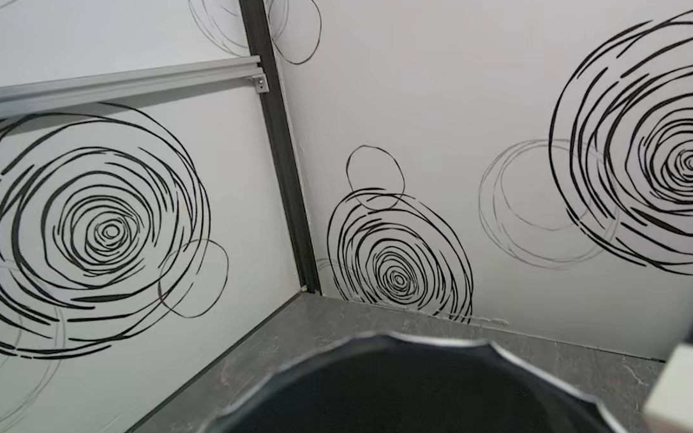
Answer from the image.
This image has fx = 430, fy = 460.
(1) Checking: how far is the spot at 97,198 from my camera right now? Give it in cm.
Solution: 63.2
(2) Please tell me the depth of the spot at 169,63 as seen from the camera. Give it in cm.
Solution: 68.1
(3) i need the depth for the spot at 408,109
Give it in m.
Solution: 0.670
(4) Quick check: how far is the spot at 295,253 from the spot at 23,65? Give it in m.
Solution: 0.504
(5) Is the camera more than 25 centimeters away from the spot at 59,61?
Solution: Yes.
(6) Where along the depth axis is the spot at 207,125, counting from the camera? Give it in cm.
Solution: 73.9
